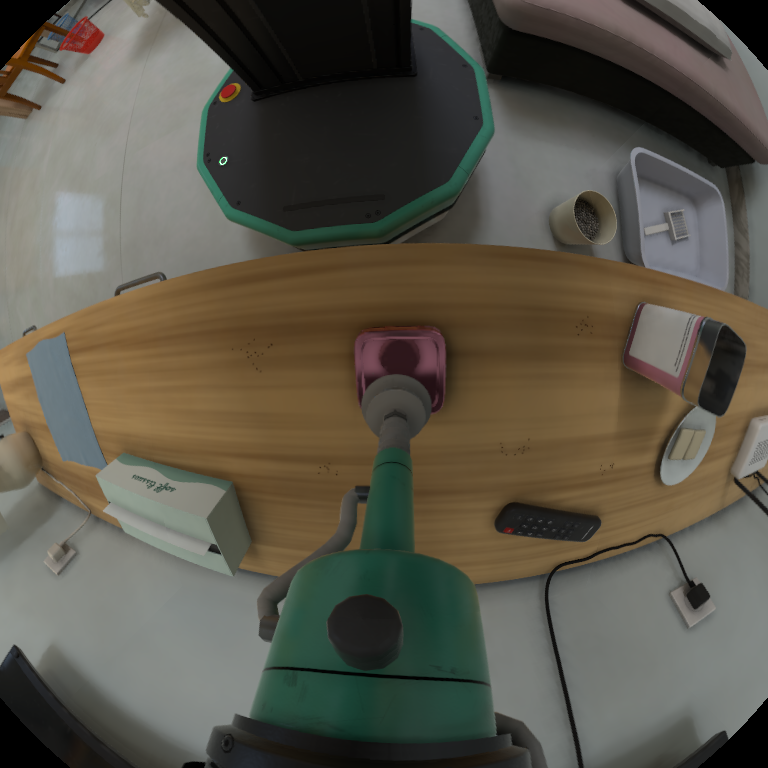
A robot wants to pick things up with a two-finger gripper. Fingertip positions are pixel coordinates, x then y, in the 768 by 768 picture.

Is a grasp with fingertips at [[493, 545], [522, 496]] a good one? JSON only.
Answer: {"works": false, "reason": "off_balance"}

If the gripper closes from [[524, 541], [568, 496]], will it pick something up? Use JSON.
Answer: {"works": true}

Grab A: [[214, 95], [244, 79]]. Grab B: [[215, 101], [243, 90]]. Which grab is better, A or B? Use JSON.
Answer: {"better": "B", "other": "slips"}

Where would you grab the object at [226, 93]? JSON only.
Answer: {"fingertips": [[215, 100], [244, 85]]}

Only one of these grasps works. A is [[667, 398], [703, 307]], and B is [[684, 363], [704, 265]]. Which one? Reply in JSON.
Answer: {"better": "A", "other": "finger_hits_object"}

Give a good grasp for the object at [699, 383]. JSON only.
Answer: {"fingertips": [[675, 403], [706, 310]]}

